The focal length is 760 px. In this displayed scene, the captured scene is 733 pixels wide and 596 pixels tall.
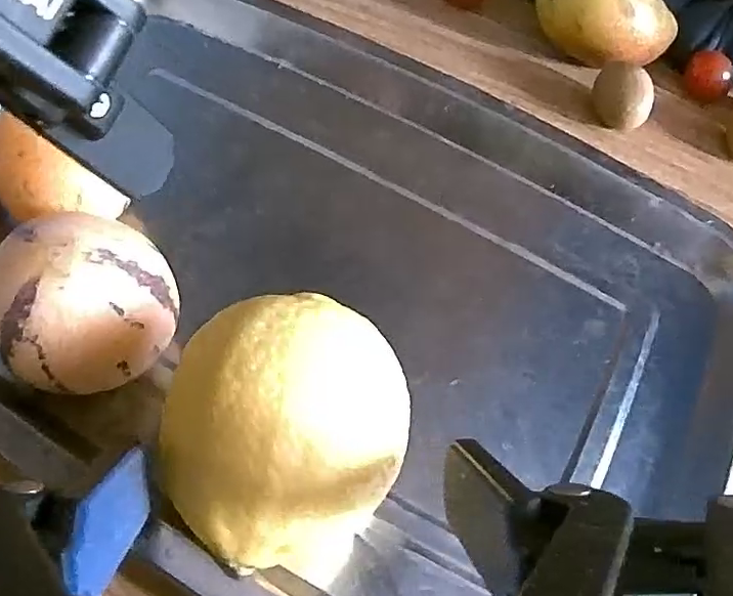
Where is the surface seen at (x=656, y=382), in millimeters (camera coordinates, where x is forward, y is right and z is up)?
(234, 94, -27)

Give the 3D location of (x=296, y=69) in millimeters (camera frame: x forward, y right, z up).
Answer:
(291, -27, 90)

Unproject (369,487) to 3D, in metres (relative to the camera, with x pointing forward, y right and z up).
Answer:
(0.159, 0.001, -0.040)

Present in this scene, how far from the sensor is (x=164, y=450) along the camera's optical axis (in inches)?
6.26

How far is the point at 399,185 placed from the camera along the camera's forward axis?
0.869ft

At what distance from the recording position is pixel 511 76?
31.8 cm

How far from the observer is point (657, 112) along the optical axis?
12.71 inches

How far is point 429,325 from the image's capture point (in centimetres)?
23.3

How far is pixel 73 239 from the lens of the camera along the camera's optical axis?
17.7 centimetres

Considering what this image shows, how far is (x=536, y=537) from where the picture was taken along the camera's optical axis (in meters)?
0.10

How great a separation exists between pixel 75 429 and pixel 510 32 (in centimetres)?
26.1

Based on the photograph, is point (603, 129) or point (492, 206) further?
point (603, 129)

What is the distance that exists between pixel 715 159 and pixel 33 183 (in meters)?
0.27

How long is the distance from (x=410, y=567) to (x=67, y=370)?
0.10 meters

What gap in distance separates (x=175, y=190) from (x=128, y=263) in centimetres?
7.2

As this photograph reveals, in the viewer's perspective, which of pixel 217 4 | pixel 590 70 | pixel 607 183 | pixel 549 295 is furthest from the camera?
pixel 590 70

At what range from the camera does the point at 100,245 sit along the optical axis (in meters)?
0.18

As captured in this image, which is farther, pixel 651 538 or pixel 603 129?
pixel 603 129

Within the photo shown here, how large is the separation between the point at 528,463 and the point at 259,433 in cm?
9.2

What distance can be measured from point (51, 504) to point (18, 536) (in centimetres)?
1.4

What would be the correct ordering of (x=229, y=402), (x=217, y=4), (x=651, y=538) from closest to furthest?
1. (x=651, y=538)
2. (x=229, y=402)
3. (x=217, y=4)

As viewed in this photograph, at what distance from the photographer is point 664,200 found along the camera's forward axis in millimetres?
265

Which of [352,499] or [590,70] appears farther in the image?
[590,70]
